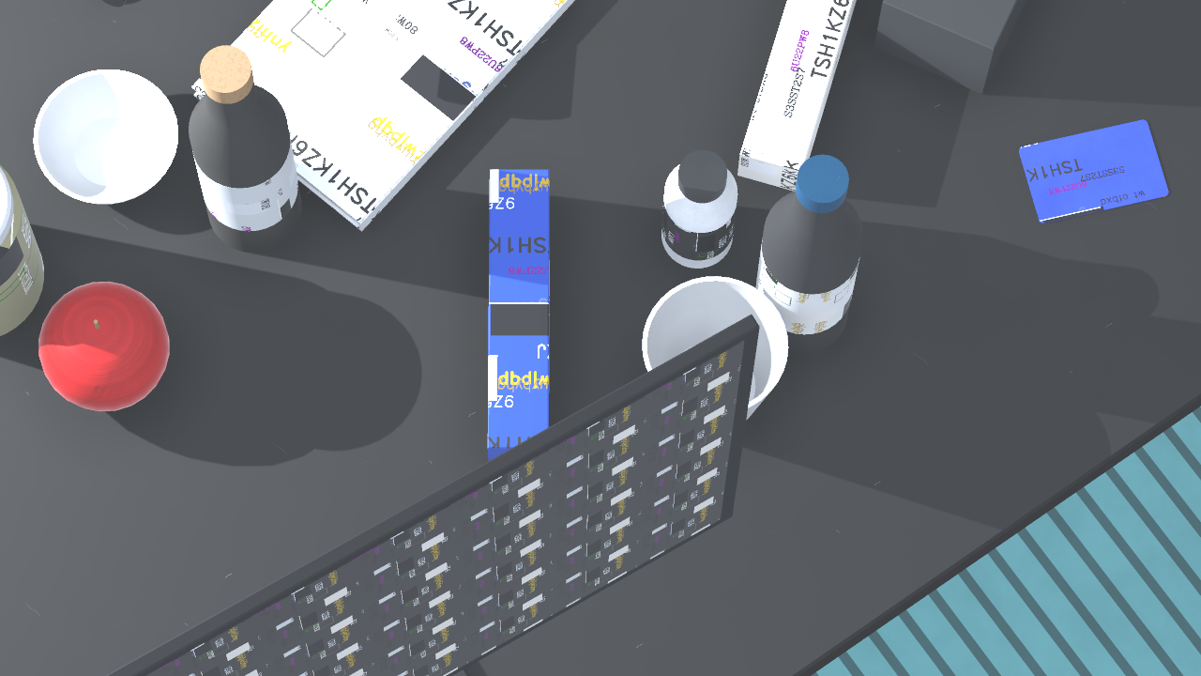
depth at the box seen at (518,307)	2.44 metres.
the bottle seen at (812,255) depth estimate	2.34 metres.
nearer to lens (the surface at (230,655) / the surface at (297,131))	The surface at (230,655).
